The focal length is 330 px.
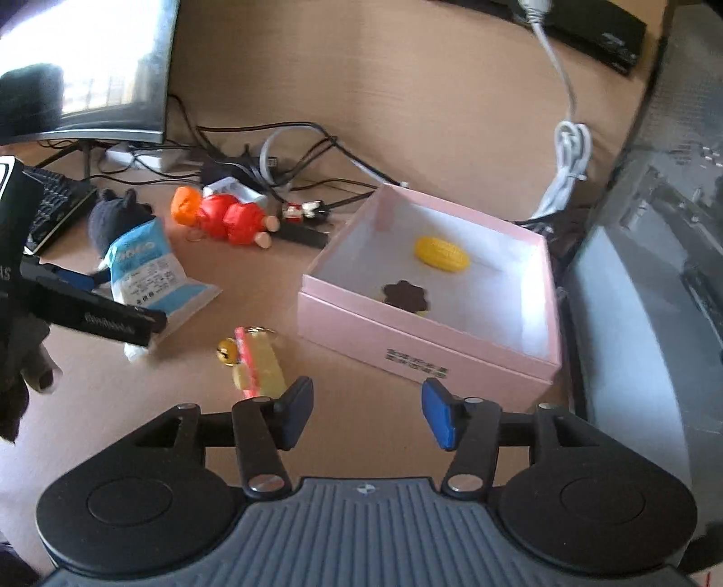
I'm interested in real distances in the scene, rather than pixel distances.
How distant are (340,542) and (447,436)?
0.193 ft

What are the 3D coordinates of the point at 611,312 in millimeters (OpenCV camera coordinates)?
(225, 4, 253)

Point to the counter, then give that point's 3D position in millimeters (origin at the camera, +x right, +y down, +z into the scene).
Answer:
[162,395], at (-154, 66, 217)

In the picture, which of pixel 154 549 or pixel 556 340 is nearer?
pixel 154 549

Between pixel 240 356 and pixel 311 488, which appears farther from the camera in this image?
pixel 240 356

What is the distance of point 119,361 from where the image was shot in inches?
8.89

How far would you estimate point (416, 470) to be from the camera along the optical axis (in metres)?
0.22

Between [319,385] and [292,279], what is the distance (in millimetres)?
122

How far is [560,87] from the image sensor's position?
29.4cm

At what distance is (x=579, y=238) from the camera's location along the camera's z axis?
1.140 ft

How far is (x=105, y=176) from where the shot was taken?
0.43 m

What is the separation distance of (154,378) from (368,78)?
410mm

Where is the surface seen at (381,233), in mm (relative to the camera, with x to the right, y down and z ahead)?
(17, -88, 397)

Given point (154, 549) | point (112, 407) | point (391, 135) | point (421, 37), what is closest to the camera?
point (154, 549)

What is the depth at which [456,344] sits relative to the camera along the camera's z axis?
234 mm

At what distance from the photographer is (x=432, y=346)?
0.24 metres

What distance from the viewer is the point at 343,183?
0.47 m

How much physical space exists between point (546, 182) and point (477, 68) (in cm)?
17.1
